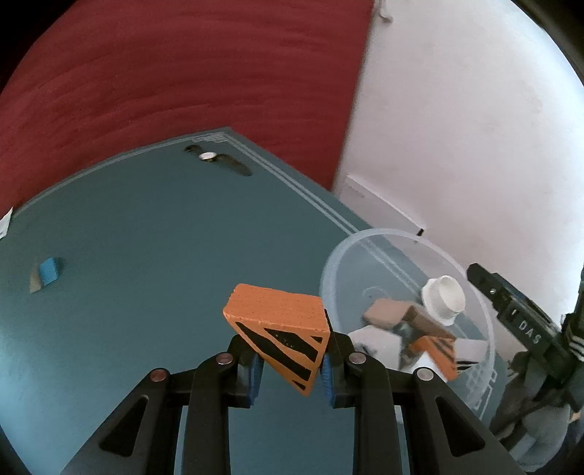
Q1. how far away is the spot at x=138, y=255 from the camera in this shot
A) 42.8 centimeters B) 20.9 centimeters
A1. B) 20.9 centimeters

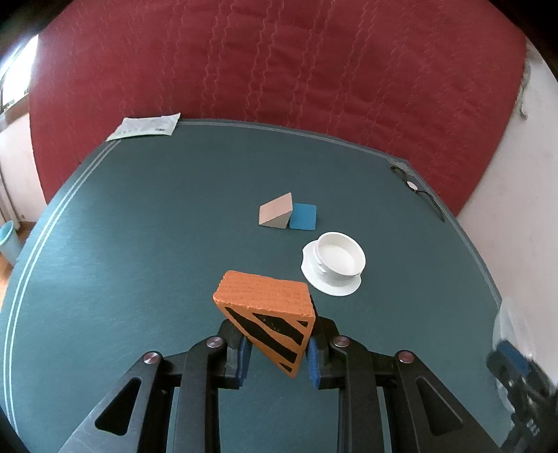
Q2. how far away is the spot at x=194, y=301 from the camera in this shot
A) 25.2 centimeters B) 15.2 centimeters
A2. B) 15.2 centimeters

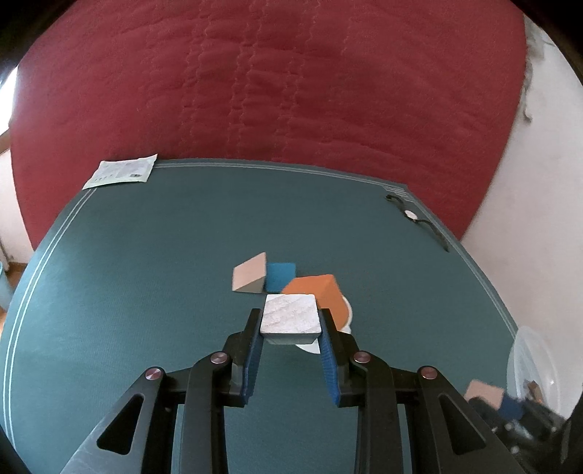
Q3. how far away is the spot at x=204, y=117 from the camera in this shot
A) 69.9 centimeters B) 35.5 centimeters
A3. B) 35.5 centimeters

